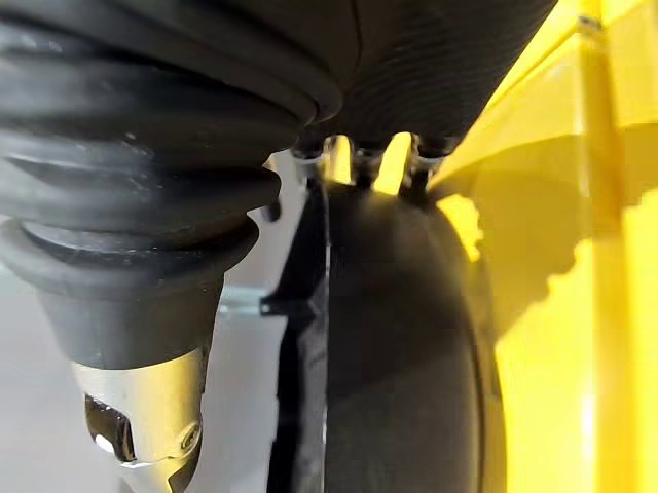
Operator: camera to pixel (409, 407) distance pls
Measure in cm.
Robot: I'd say 8.5 centimetres.
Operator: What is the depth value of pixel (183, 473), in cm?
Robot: I'd estimate 8.6 centimetres.
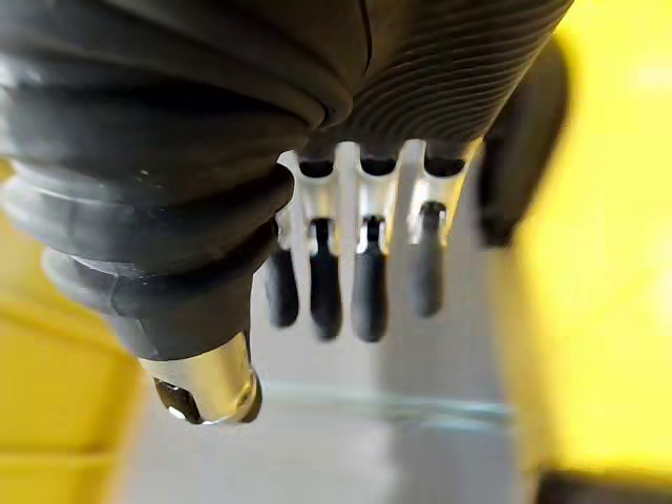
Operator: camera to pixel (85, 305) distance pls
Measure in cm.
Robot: I'd say 6.1 centimetres.
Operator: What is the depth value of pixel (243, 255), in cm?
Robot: I'd estimate 6.9 centimetres.
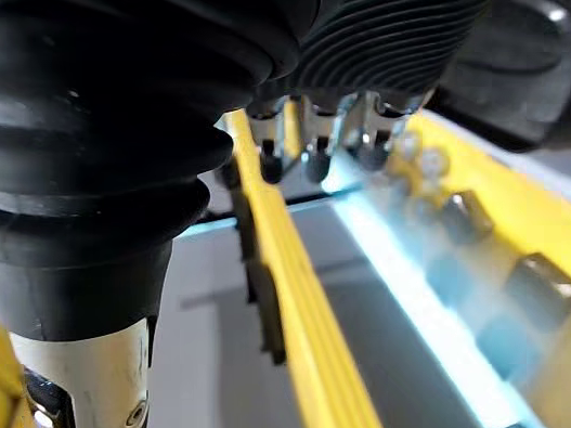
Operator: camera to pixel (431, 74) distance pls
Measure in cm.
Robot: I'd say 9.4 centimetres.
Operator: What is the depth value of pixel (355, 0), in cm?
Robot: I'd estimate 6.8 centimetres.
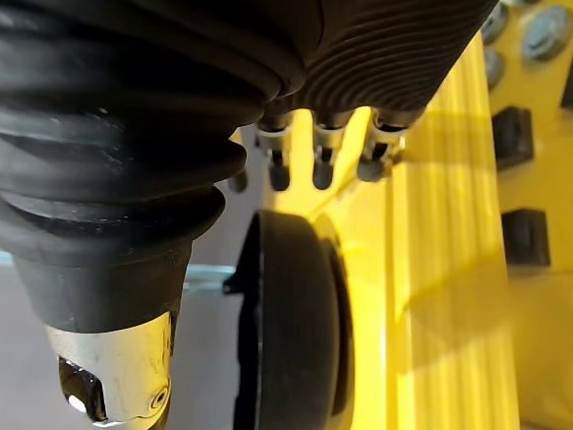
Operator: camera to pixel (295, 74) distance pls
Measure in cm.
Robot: I'd say 6.9 centimetres.
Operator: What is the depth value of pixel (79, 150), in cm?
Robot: I'd estimate 4.7 centimetres.
